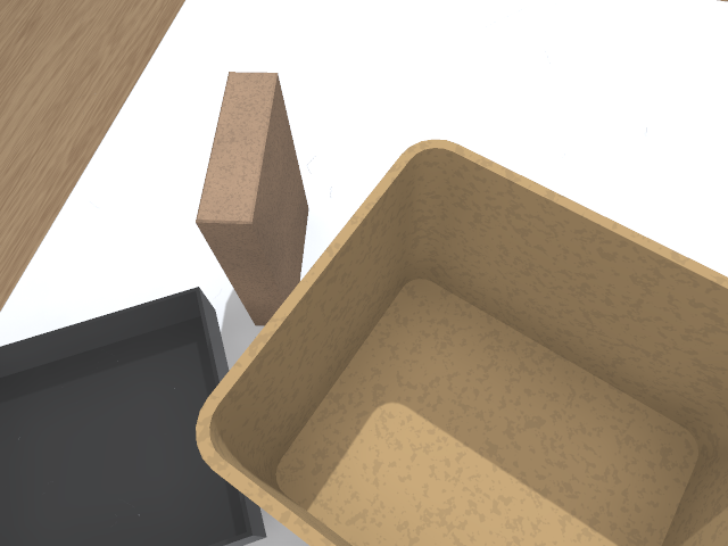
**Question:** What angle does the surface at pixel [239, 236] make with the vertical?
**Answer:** 0 degrees

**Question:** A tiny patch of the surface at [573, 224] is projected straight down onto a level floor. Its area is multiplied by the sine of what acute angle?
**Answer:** 0 degrees

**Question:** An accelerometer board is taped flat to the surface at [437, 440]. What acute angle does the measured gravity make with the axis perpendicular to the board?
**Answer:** 0 degrees

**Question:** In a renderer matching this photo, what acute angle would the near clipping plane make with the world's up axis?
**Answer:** 64 degrees

